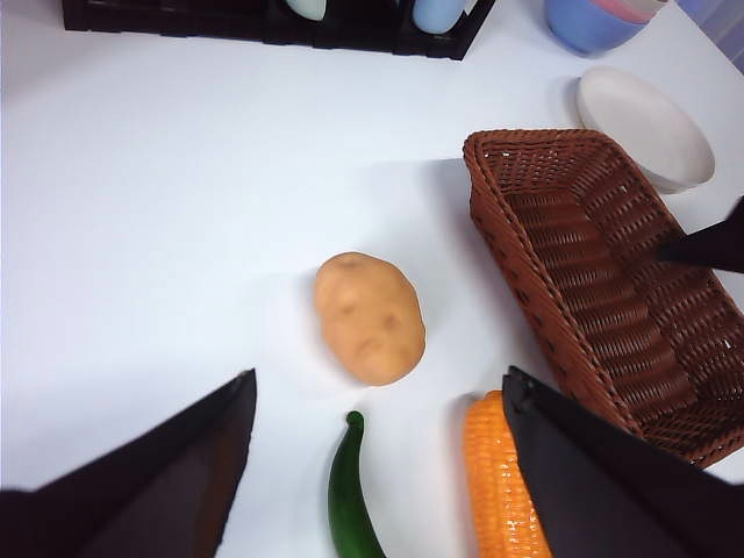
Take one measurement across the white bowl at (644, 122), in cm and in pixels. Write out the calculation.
Real size ~ 19.9 cm
Edges: (581, 76), (707, 181)
Apparent size = sqrt((707 - 581)**2 + (181 - 76)**2) = 164 px
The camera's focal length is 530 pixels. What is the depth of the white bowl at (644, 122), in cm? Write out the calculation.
Distance = focal length * real size / apparent size = 530 * 19.9 / 164 = 64.3 cm
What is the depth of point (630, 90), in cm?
71.2
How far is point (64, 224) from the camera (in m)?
0.346
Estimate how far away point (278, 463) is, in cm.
31.6
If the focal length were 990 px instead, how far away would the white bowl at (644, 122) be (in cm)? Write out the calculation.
Distance = focal length * real size / apparent size = 990 * 19.9 / 164 = 120.1 cm
